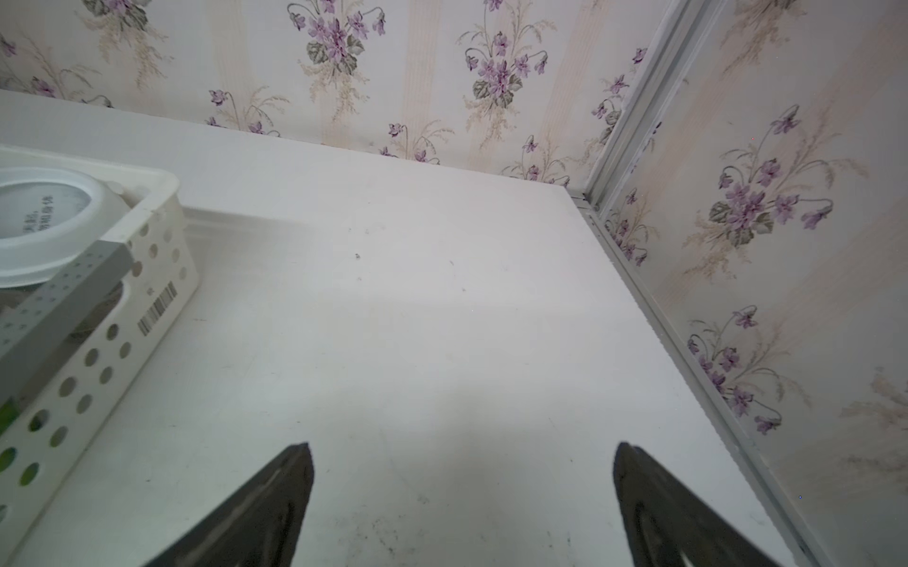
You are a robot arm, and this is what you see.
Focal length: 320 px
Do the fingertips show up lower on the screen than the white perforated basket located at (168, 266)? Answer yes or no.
Yes.
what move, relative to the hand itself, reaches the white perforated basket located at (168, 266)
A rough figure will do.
It's 18 centimetres to the left, 1 centimetre up and 11 centimetres forward.
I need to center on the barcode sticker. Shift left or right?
Left, as far as I can tell.
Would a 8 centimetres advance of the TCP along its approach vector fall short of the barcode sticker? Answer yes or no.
yes
